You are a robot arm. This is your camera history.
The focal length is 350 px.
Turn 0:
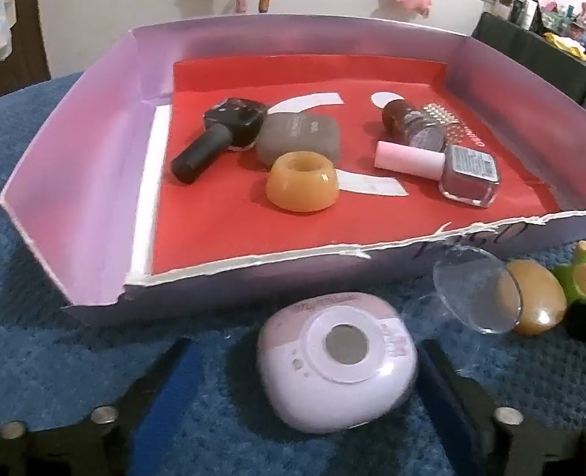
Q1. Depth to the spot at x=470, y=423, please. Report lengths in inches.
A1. 3 inches

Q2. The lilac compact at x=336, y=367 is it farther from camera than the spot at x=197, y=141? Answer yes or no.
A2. no

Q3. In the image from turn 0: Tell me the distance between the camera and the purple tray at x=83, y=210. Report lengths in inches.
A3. 5 inches

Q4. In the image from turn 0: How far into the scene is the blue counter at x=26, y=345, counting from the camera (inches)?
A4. 4 inches

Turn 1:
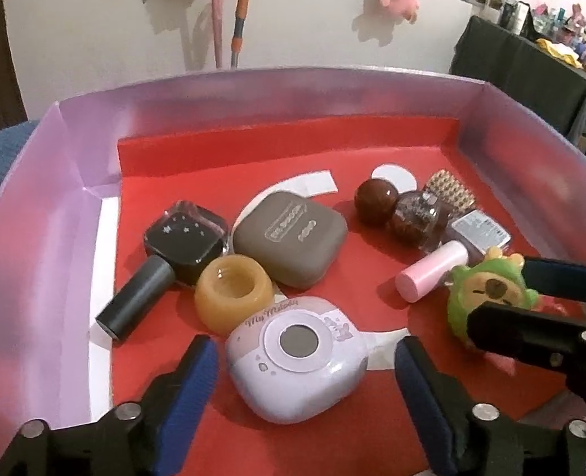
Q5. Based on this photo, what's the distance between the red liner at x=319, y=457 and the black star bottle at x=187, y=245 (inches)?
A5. 4 inches

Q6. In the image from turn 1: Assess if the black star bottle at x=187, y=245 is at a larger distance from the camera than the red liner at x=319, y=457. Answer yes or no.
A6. yes

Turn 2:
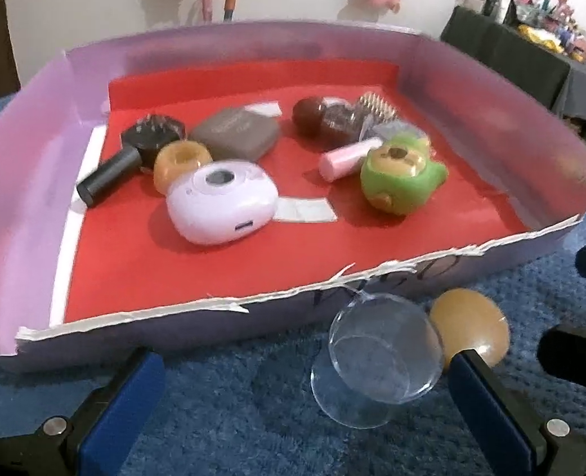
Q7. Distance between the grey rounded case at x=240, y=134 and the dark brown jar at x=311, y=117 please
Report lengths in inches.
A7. 2 inches

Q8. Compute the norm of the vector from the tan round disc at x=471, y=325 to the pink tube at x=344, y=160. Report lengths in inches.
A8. 5 inches

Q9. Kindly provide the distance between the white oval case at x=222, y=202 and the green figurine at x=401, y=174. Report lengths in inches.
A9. 3 inches

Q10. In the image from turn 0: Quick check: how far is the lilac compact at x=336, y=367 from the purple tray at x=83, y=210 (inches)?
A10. 5 inches

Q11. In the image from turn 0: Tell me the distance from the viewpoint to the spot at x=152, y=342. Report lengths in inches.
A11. 5 inches

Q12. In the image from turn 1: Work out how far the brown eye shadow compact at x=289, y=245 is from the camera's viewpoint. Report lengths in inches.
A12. 6 inches

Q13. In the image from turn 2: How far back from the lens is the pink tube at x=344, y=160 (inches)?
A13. 8 inches

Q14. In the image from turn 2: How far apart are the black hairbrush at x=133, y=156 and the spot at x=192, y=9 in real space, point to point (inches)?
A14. 47 inches

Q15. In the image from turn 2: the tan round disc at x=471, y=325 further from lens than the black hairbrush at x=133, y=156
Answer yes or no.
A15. no

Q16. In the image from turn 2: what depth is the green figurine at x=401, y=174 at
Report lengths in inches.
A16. 7 inches

